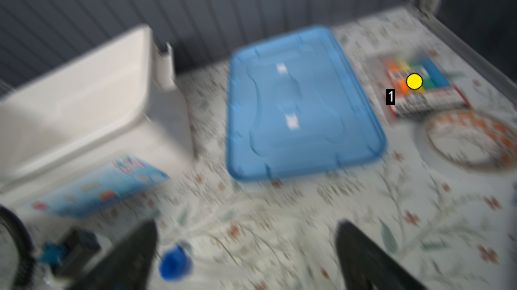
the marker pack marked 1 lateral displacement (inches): 10.6 right
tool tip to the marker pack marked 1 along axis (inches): 9.3
